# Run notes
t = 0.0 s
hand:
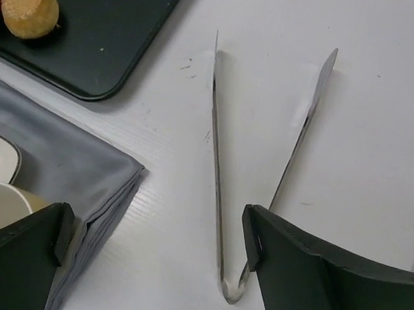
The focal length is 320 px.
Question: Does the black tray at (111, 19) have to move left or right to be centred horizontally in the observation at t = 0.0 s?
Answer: Right.

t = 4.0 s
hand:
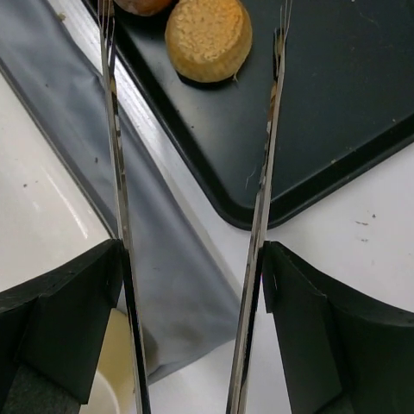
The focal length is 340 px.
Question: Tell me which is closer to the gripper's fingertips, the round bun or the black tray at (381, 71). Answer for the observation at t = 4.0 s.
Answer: The round bun.

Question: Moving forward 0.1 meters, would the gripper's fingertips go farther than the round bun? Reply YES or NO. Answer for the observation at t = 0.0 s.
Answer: NO.

